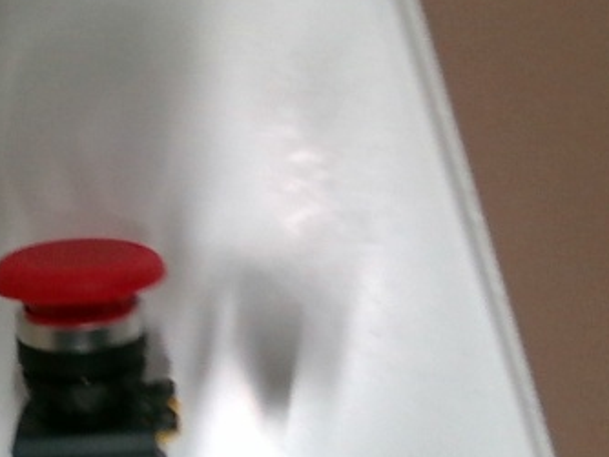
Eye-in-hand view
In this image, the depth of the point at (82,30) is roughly 18 cm.
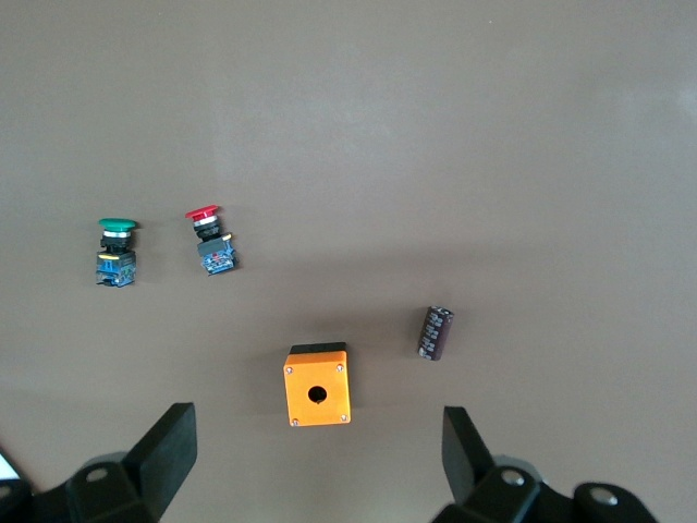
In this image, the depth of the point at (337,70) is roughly 48 cm.
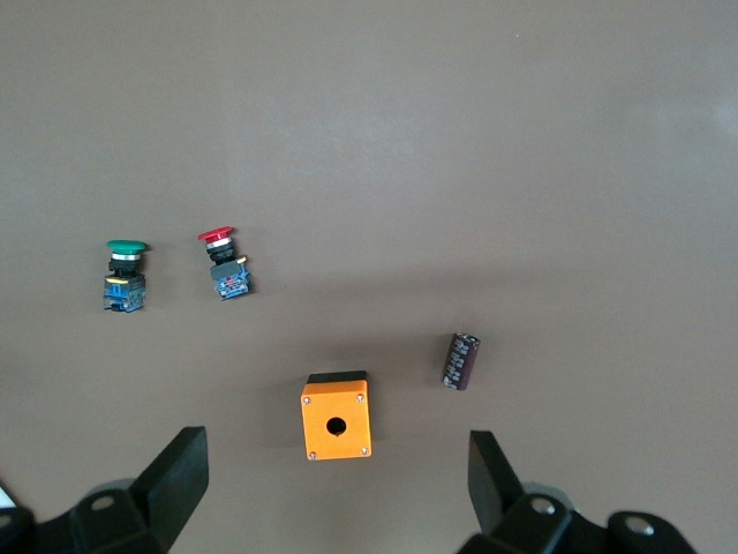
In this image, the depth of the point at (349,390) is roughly 49 cm.
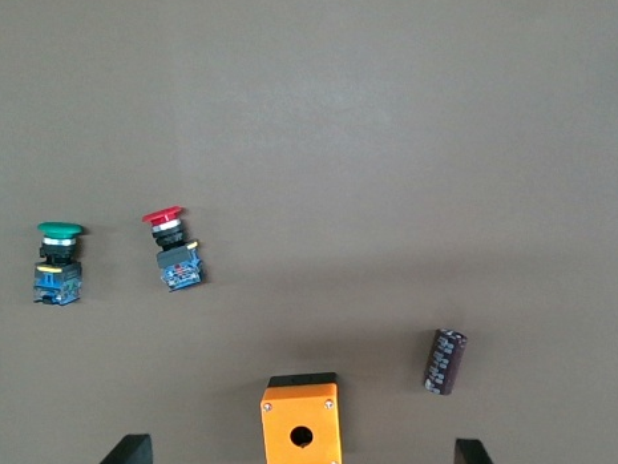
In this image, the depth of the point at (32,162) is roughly 53 cm.
